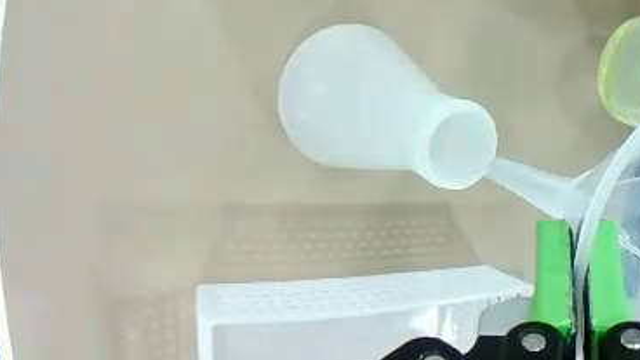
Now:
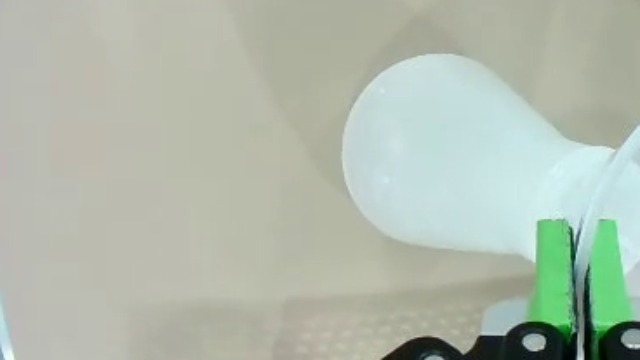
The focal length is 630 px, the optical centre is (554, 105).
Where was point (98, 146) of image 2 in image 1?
[96, 71]
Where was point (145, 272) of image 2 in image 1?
[119, 175]
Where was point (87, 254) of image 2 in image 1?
[74, 158]
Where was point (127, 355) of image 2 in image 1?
[94, 246]
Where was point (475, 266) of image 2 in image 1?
[369, 193]
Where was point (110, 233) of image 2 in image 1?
[95, 141]
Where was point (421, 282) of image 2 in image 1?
[328, 201]
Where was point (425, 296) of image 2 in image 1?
[329, 213]
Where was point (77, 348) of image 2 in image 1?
[53, 238]
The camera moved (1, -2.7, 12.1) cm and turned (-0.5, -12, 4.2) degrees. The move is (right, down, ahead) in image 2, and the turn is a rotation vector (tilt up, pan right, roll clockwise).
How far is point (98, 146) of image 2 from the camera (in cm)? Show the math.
In image 1: (96, 71)
Lens distortion: too large to triangulate
Estimated depth ≈ 25.6 cm
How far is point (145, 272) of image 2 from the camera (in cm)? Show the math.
In image 1: (119, 175)
Lens distortion: too large to triangulate
Estimated depth ≈ 27.4 cm
